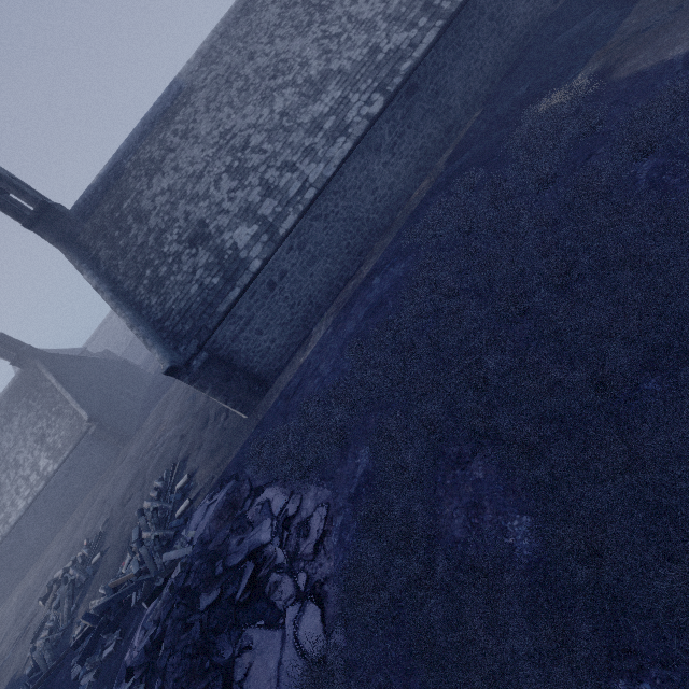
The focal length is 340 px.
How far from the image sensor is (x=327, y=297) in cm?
1287

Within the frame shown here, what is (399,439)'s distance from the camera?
239 inches

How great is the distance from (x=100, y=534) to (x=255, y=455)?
558 inches

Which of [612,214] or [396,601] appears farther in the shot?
[612,214]

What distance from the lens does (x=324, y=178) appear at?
37.9 ft

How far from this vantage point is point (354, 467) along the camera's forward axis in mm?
7109

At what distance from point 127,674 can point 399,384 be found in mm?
8763

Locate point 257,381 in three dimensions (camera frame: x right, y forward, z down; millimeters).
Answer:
(-3148, 12516, 1349)

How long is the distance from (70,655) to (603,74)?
24.1 meters

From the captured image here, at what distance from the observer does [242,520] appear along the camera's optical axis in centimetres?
848

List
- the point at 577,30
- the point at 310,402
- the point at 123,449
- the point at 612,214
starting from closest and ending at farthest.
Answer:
the point at 612,214 < the point at 310,402 < the point at 577,30 < the point at 123,449

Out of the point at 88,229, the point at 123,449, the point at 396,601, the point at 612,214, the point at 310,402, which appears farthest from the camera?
the point at 123,449

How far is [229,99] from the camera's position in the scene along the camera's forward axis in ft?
44.1

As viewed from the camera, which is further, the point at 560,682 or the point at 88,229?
the point at 88,229

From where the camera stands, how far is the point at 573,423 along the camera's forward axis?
4.40 meters

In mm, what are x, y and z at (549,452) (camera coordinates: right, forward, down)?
(2556, 4293, 1348)

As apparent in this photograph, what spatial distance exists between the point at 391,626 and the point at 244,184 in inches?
510

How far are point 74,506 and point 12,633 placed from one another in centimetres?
827

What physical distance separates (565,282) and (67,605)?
21067mm

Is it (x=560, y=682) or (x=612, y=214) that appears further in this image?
(x=612, y=214)

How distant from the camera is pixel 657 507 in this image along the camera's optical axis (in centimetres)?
333

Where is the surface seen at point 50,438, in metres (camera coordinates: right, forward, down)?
(-22.18, 25.95, 7.10)

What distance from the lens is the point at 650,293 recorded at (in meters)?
4.35
